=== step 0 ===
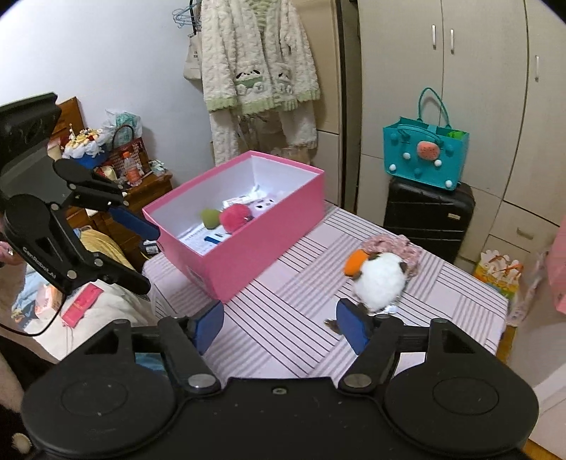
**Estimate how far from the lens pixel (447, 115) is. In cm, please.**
77.1 cm

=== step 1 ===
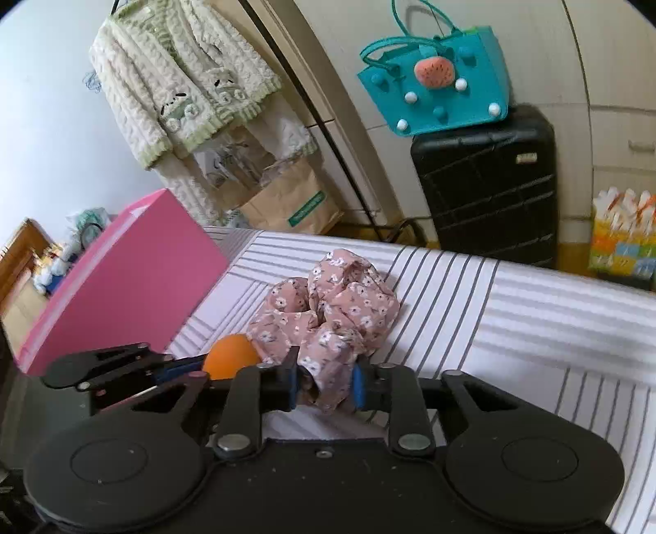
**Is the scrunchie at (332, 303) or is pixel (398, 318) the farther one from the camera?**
Pixel (398, 318)

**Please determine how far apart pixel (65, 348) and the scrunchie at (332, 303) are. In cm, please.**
24.3 cm

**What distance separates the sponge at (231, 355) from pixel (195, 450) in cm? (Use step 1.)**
11.5 cm

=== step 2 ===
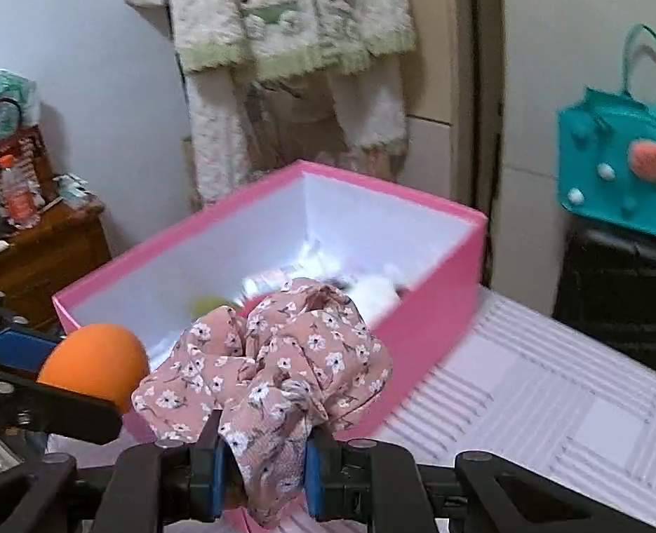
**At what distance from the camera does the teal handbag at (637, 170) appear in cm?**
75.9 cm

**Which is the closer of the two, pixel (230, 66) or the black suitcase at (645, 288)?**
The black suitcase at (645, 288)

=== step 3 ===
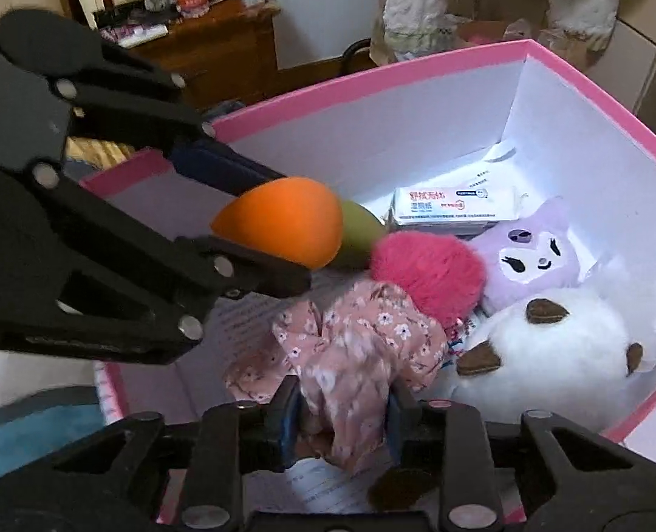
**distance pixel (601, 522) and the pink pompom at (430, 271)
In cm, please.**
17.9 cm

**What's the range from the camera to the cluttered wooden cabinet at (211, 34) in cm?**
86.2 cm

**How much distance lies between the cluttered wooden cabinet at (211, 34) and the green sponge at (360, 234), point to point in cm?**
81.6 cm

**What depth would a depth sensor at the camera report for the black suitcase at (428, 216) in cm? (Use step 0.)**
87.8 cm

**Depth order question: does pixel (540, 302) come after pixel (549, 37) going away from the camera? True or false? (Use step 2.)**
True

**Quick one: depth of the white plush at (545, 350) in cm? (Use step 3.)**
16.0 cm

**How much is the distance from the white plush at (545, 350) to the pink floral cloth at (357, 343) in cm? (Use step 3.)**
8.2 cm

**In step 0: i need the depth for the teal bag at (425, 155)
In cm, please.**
77.0 cm

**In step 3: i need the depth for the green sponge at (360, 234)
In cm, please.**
25.9 cm

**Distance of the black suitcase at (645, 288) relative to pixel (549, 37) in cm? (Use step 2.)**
52.1 cm

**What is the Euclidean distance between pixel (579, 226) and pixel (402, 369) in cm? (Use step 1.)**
104.2 cm

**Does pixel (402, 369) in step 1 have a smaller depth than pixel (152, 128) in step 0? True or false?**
True

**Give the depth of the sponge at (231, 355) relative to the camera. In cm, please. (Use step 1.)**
16.3 cm

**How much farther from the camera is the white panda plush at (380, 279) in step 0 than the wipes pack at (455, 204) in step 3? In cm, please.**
7.8 cm

